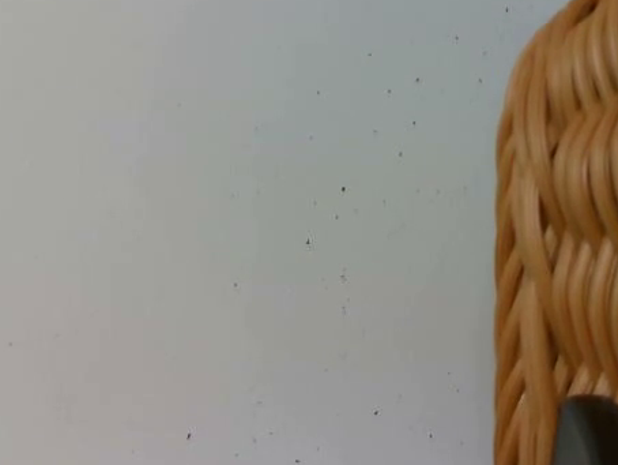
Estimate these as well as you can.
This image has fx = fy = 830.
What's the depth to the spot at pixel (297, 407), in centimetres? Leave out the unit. 26.0
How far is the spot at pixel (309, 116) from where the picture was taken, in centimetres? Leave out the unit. 26.9
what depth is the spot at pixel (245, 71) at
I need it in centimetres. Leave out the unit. 26.2
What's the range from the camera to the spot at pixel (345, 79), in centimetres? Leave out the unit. 27.6
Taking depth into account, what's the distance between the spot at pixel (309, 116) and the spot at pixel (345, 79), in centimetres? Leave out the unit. 1.9
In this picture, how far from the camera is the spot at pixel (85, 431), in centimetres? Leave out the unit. 23.3
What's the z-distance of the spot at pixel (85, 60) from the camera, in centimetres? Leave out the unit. 24.3
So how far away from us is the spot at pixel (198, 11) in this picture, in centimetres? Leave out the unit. 26.0
